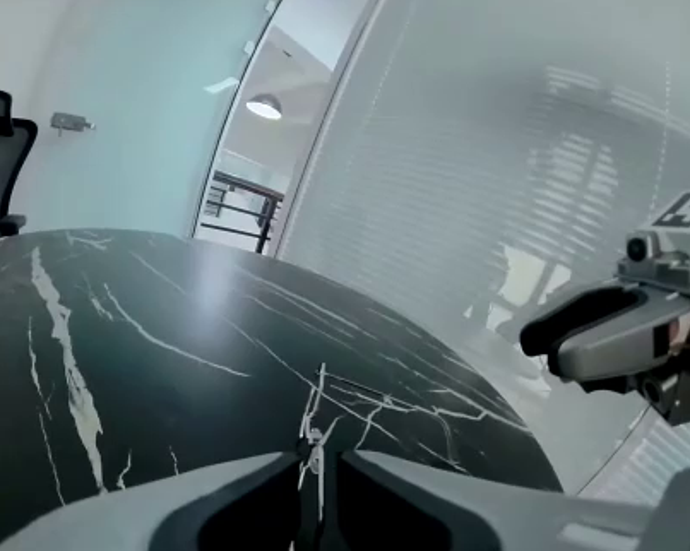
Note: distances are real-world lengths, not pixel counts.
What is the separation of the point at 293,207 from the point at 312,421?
824 millimetres

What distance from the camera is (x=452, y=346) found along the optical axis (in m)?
0.56

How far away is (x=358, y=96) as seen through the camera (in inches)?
31.55

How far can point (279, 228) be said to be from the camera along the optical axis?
0.92 metres

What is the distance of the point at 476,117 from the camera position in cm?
59.0

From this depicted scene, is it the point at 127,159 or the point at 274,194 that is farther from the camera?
the point at 274,194

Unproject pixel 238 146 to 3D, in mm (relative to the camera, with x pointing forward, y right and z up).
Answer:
(2408, -1015, 1317)

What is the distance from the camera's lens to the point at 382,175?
0.72 m

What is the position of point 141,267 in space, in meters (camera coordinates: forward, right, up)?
(0.297, -0.274, 0.022)

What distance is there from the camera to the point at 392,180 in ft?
2.31

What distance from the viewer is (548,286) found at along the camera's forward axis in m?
0.47

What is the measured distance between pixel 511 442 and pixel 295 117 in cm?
280.6

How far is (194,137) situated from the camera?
1.32 metres

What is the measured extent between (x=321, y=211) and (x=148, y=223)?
113.7 centimetres

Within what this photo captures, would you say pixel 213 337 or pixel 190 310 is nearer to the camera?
pixel 213 337

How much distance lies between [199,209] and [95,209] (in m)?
0.61

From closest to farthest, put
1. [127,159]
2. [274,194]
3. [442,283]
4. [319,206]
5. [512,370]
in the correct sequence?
[512,370] → [442,283] → [319,206] → [127,159] → [274,194]
